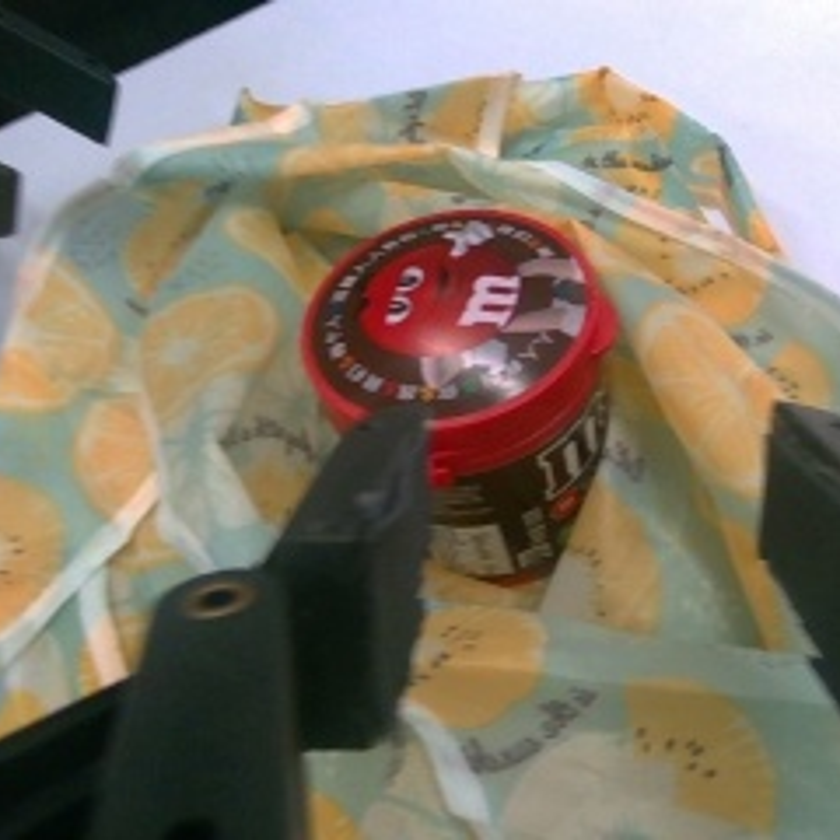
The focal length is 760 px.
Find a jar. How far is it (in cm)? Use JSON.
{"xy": [470, 372], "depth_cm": 14.9}
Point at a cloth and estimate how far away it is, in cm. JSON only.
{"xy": [670, 701], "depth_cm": 14.5}
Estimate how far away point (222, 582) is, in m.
0.07
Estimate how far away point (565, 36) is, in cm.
36.8
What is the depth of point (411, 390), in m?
0.15
